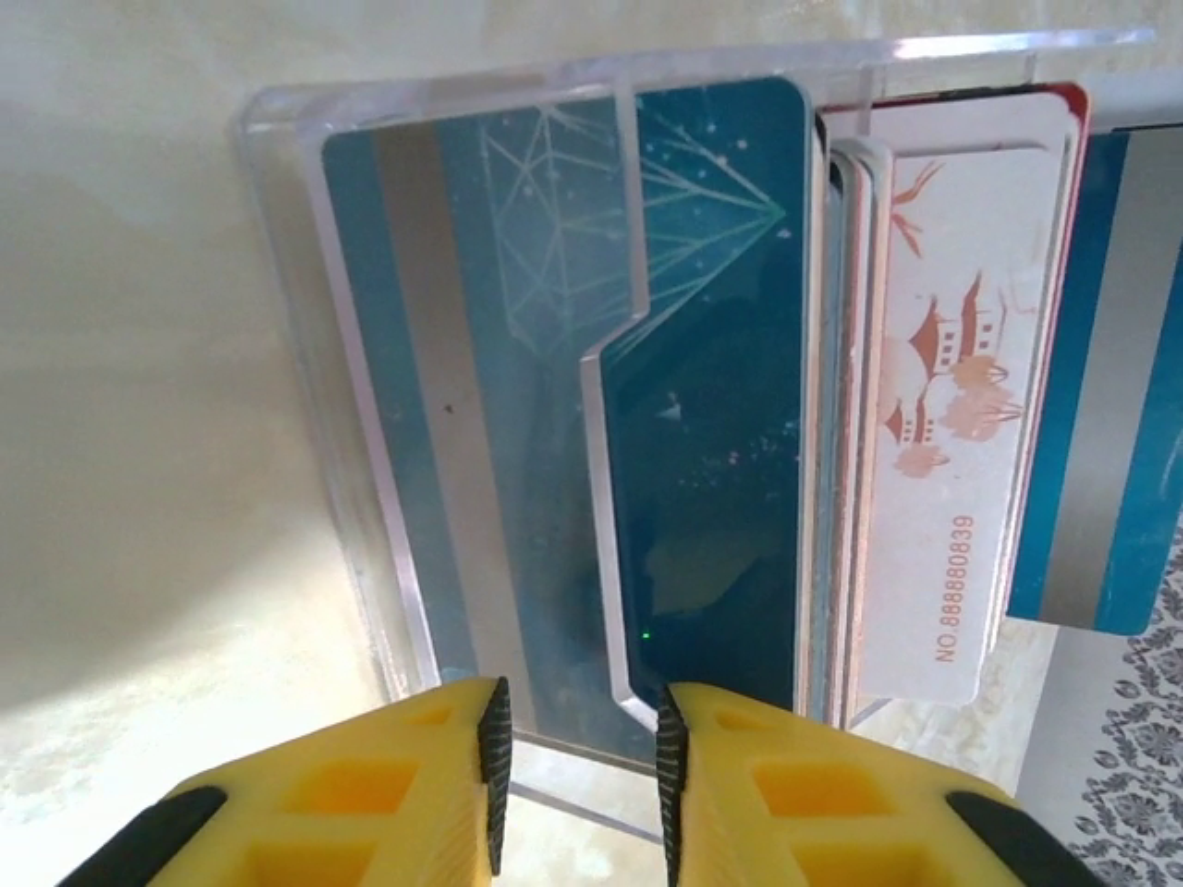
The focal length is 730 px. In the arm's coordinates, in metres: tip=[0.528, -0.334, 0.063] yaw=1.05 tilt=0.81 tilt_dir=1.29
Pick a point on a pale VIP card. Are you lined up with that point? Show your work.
Pale VIP card: at (971, 213)
Going straight down, the gripper lands at: (529, 680)
Error right in the picture ≈ 0.042 m
Error up in the picture ≈ 0.063 m
Picture right, in the arm's axes = (cos(yaw), sin(yaw)) = (cos(1.05), sin(1.05)) = (0.498, 0.867)
Picture up, in the arm's axes = (-sin(yaw), cos(yaw)) = (-0.867, 0.498)
Move = error right * picture right + error up * picture up = 0.042 * (0.498, 0.867) + 0.063 * (-0.867, 0.498) = (-0.034, 0.068) m
Goal = tip + move = (0.528, -0.334) + (-0.034, 0.068) = (0.494, -0.266) m
Length of the move = sqrt((-0.034)^2 + 0.068^2) = 0.076 m
Lined up (within 0.02 m)? 0.076 >= 0.02, so no
